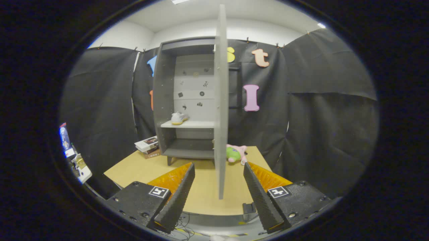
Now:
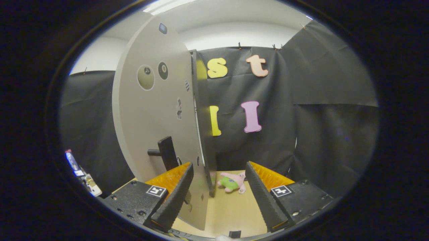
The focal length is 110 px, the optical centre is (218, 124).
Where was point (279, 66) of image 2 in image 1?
[278, 60]
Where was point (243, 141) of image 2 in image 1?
[242, 119]
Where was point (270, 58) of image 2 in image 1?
[273, 53]
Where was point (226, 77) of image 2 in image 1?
[232, 63]
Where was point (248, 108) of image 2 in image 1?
[249, 90]
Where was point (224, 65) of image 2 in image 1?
[232, 53]
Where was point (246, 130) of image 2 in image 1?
[245, 108]
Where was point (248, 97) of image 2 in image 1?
[250, 81]
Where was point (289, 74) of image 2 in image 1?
[286, 68]
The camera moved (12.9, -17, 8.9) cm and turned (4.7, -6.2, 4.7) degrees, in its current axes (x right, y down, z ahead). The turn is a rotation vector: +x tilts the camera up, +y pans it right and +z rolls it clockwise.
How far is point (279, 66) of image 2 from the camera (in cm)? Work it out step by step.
In image 1: (278, 60)
Lens distortion: too large to triangulate
Estimated depth ≈ 82.1 cm
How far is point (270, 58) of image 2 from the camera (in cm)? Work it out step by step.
In image 1: (273, 53)
Lens distortion: too large to triangulate
Estimated depth ≈ 81.8 cm
